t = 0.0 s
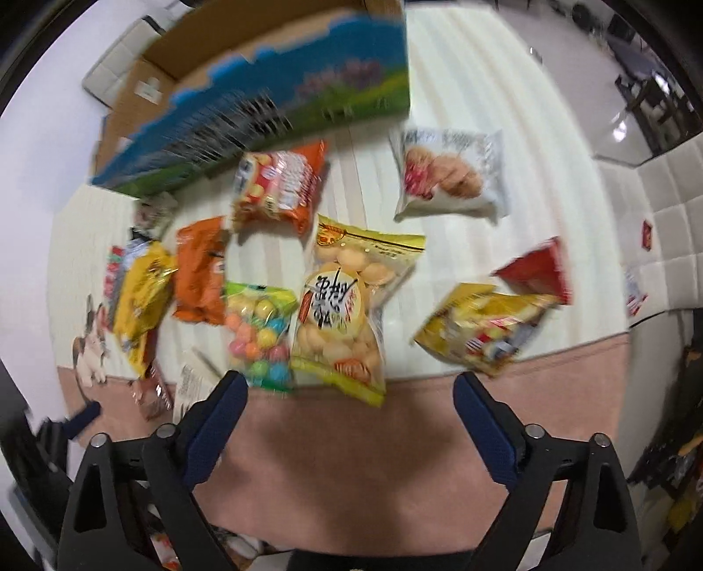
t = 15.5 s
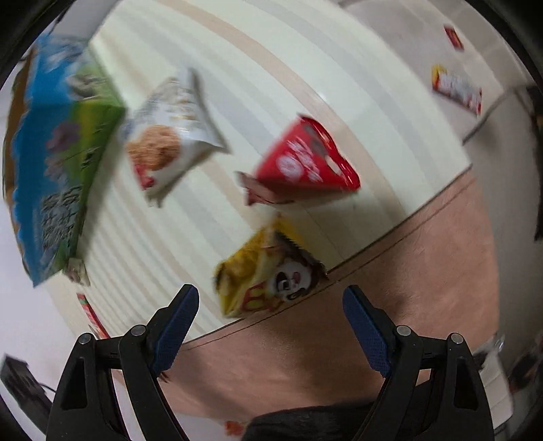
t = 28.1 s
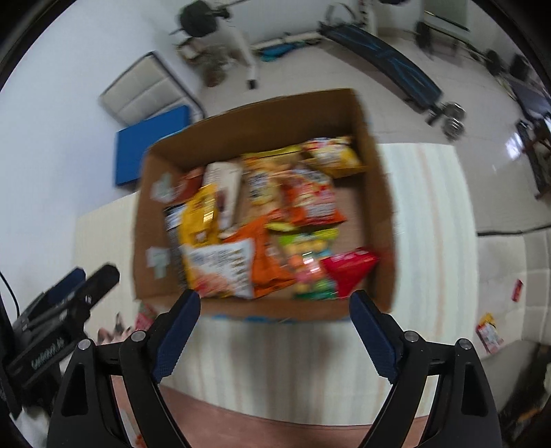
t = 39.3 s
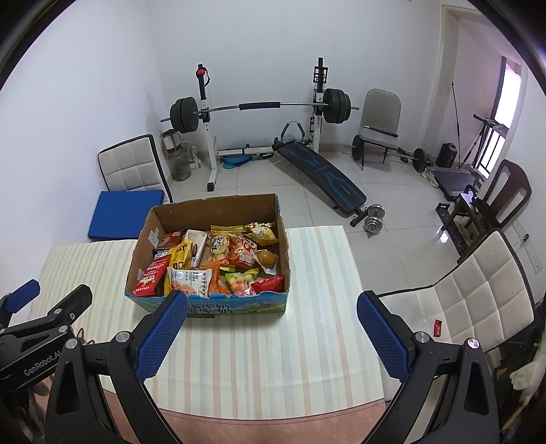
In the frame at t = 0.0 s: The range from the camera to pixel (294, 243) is 18.8 centimeters.
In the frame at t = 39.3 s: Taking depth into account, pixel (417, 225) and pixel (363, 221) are 50.6 centimeters apart.
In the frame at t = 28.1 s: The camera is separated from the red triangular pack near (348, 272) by 22.7 centimeters.
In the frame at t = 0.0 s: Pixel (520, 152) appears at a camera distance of 15.4 centimeters.
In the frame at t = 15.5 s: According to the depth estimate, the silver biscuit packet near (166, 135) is 11.8 centimeters from the camera.
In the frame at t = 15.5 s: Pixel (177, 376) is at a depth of 25.0 centimeters.
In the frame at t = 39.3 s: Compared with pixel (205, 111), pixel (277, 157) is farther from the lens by 59.6 centimeters.
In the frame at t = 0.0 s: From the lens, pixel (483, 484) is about 15.2 centimeters away.
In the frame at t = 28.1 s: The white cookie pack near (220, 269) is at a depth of 24.6 centimeters.
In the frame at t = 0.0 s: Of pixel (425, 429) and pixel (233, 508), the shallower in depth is pixel (425, 429).
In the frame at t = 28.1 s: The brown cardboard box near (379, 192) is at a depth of 19.7 centimeters.
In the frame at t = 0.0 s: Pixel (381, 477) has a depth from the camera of 17.0 centimeters.
